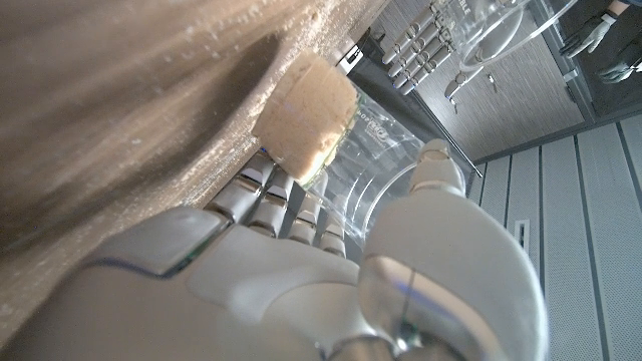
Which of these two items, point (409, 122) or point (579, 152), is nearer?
point (409, 122)

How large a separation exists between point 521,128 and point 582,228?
929 mm

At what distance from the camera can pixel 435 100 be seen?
200.6 centimetres

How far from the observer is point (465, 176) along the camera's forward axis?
1.105 metres

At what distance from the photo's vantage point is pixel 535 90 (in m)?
1.779

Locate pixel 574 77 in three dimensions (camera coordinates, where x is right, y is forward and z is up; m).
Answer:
(1.853, 1.657, 0.760)

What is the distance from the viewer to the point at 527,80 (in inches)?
68.75

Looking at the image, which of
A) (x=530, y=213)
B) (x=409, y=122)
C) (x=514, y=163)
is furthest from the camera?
(x=514, y=163)

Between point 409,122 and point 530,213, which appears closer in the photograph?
point 409,122

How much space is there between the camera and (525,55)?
1.639 meters

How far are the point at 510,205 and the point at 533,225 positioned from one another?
23.2 centimetres

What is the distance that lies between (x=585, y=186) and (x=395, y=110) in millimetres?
1612

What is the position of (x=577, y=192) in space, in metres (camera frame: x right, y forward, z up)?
(1.785, 1.576, -0.024)

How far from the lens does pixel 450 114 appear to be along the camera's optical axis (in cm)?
206.0

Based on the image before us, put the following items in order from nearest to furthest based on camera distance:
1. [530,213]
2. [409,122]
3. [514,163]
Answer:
[409,122] < [530,213] < [514,163]

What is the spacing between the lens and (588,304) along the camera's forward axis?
4.029 feet

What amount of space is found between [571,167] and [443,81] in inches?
44.25

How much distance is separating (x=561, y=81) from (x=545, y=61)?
0.224 meters

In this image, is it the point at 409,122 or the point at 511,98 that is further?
the point at 511,98

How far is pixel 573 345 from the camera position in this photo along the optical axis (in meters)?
1.179

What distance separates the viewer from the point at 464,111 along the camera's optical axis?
6.589 feet

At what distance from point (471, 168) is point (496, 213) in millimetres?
1065

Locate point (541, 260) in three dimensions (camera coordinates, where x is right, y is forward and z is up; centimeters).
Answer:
(144.1, 148.5, -44.3)
